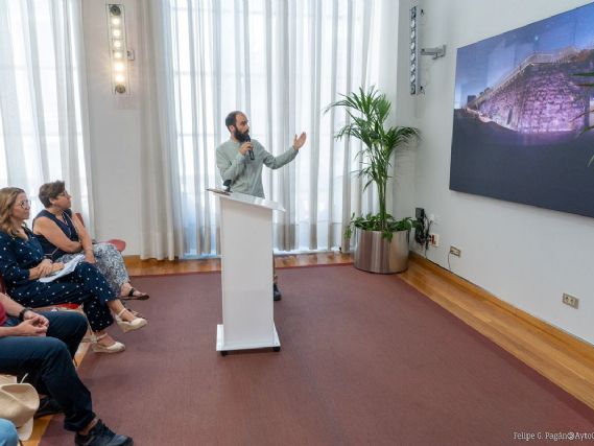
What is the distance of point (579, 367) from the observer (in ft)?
8.57

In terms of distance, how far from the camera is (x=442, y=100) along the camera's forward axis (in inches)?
166

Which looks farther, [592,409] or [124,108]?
[124,108]

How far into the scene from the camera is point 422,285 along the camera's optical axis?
4088 millimetres

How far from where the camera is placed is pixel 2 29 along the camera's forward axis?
4.10m

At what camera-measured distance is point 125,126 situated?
455cm

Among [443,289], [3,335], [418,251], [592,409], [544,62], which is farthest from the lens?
[418,251]

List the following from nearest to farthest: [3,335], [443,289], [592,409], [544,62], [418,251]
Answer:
[3,335]
[592,409]
[544,62]
[443,289]
[418,251]

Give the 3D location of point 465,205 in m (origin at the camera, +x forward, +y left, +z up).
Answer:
(3.96, -1.50, 0.16)

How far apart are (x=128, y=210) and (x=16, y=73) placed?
163 cm

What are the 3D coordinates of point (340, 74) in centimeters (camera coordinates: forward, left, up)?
(485, -48, 162)

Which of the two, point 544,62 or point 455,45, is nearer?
point 544,62

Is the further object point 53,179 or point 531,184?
point 53,179

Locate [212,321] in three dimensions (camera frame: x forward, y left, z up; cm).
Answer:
(333, 63, -74)

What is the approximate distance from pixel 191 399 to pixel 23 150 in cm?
333

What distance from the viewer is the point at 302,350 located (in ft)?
9.43

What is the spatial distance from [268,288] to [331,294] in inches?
48.3

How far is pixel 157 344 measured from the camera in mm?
2967

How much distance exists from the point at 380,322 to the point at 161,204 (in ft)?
8.66

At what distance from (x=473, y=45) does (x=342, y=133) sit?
143cm

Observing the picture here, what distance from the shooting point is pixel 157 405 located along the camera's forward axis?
2283 millimetres

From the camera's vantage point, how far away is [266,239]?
8.87 ft

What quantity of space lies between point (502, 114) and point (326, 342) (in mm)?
2146
